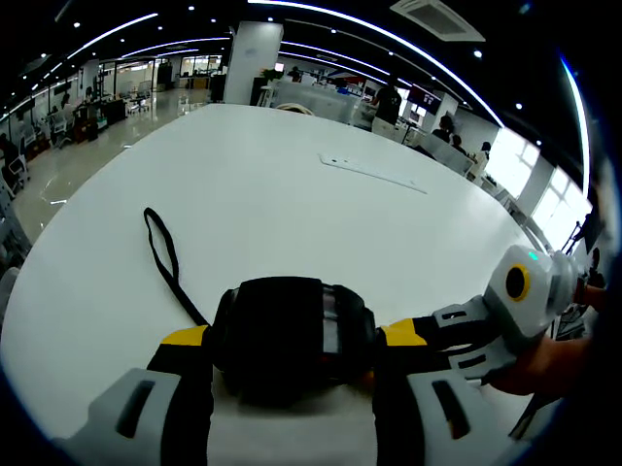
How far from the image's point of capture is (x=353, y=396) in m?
0.116

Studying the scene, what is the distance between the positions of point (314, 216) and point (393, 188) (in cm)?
24.6

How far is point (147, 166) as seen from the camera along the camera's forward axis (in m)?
0.266

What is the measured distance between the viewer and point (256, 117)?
0.607m

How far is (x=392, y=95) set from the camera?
7.000 ft

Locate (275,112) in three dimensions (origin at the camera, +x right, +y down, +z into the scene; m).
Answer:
(-0.117, -0.532, 0.752)

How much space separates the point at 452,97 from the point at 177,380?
7.935 m

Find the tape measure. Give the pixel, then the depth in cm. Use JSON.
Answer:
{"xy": [283, 321], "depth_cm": 7.0}

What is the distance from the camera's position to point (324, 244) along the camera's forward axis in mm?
229

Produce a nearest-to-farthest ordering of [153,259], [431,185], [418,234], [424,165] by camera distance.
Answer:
[153,259] < [418,234] < [431,185] < [424,165]

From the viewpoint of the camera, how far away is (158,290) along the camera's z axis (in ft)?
0.458

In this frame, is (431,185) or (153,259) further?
(431,185)

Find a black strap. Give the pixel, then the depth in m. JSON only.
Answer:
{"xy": [166, 254], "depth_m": 0.166}

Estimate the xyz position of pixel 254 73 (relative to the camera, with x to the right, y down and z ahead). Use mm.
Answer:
(-1144, -3849, 3575)

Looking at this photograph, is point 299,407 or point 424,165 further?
point 424,165

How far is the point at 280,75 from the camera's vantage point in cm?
246.2

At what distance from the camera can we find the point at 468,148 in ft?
13.687

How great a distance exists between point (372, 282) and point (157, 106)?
5418mm

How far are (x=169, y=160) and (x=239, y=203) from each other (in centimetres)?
19.1
